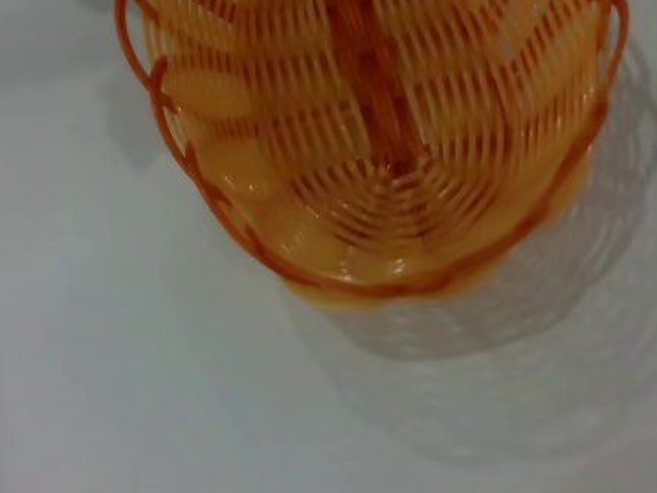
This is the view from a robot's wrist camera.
Estimate depth: the spot at pixel column 29, row 268. I need it in inches.
11.9 inches

what is distance between the spot at pixel column 530, row 268 and the spot at pixel column 523, row 369
I need it in inches.
1.3 inches

Depth of the spot at pixel column 530, row 268 from the viewer (inches)?
10.6 inches

How do the spot at pixel column 3, row 132 and the spot at pixel column 583, row 203 compare, which is closer to the camera?
the spot at pixel column 583, row 203

